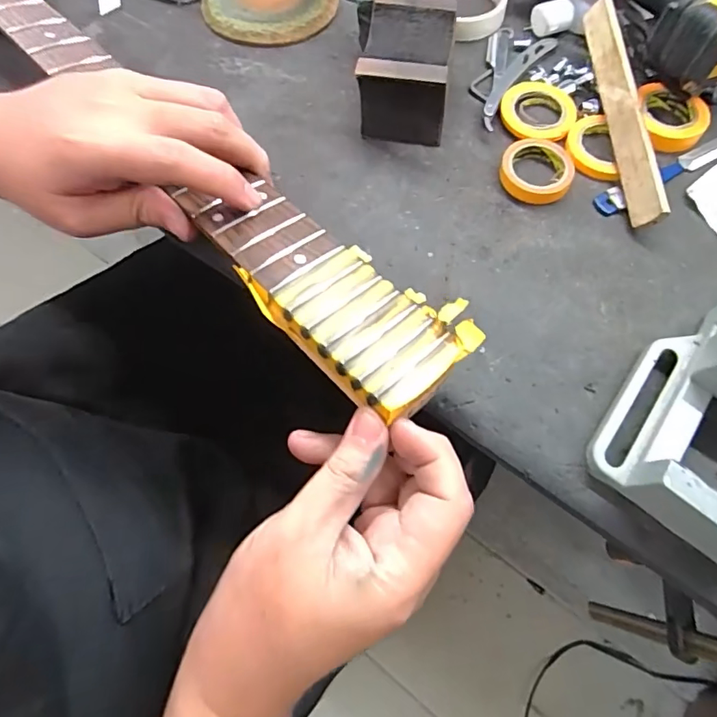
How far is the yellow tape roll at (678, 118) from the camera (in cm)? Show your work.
Opposite edges: (641, 112), (711, 112)
Actual size ≈ 5.5 cm
Size in the image = 711 − 641 = 70 px
Focal length ≈ 500 px
Distance from the camera = focal length × actual size / size in the image = 500 × 5.5 / 70 = 39.3 cm
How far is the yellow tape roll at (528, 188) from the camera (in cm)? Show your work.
Opposite edges: (498, 172), (575, 172)
Actual size ≈ 5.6 cm
Size in the image = 575 − 498 = 77 px
Distance from the camera = focal length × actual size / size in the image = 500 × 5.6 / 77 = 36.4 cm
